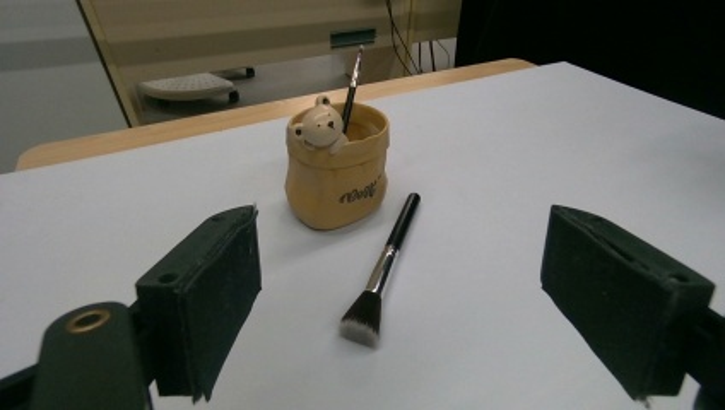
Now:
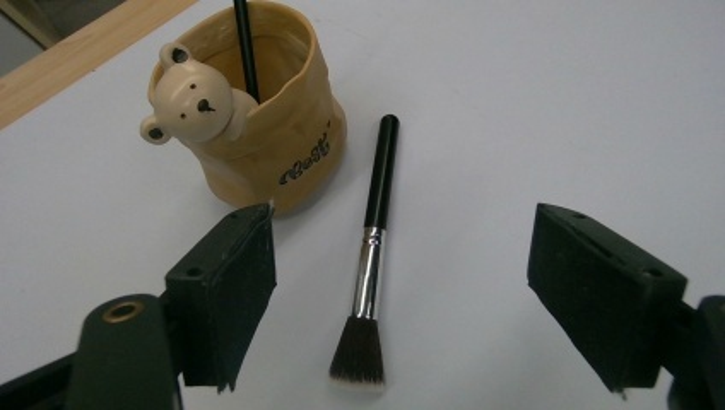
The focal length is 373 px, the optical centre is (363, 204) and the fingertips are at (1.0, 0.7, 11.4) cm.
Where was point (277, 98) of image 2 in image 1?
[362, 142]
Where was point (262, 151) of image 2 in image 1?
[341, 170]
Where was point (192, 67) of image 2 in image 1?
[329, 108]
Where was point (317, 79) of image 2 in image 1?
[382, 144]
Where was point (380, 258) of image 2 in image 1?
[392, 263]
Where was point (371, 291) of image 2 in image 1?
[383, 279]
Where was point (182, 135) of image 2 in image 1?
[311, 137]
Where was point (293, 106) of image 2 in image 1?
[367, 150]
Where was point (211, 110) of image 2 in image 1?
[332, 128]
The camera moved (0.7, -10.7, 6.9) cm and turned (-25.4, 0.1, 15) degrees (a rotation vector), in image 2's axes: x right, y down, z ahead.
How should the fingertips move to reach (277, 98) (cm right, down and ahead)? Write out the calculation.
In image 1: (362, 142)
Lens distortion: small
Corrected for the turn = (362, 142) rotated by (25.4, -0.1, -15) degrees = (317, -50)
Disparity in y = -50 - 98 = -148 px
Pixels from centre = -50 - 204 = -254 px
Depth = (focal length · move down - pixels from centre · move ahead) / disparity = (373 · (-10.7) - (-254) · 6.9) / (-148) = (-3991.1 - (-1752.6)) / (-148) = -2238.5 / (-148) = 15.1 cm
Right of the camera = (x - centre x) · depth / focal length = (277 - 363) · 15.1 / 373 = -3.5 cm
Down from the camera = (y - centre y) · depth / focal length = (98 - 204) · 15.1 / 373 = -4.3 cm
Offset = (right, down, depth) - fingertips = (-3.5, -4.3, 15.1) - (1.0, 0.7, 11.4) = (-4.5, -5.0, 3.7) cm
Is that point where the fingertips would close? no
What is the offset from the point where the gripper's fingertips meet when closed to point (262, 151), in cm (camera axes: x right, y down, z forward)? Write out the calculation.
In image 1: (341, 170)
Lens distortion: small
Corrected for the turn = (341, 170) rotated by (25.4, -0.1, -15) degrees = (304, -6)
Disparity in y = -6 - 151 = -157 px
Pixels from centre = -6 - 204 = -210 px
Depth = (focal length · move down - pixels from centre · move ahead) / disparity = (373 · (-10.7) - (-210) · 6.9) / (-157) = (-3991.1 - (-1449)) / (-157) = -2542.1 / (-157) = 16.2 cm
Right of the camera = (x - centre x) · depth / focal length = (262 - 363) · 16.2 / 373 = -4.4 cm
Down from the camera = (y - centre y) · depth / focal length = (151 - 204) · 16.2 / 373 = -2.3 cm
Offset = (right, down, depth) - fingertips = (-4.4, -2.3, 16.2) - (1.0, 0.7, 11.4) = (-5.4, -3.0, 4.8) cm
Is that point where the fingertips would close? no
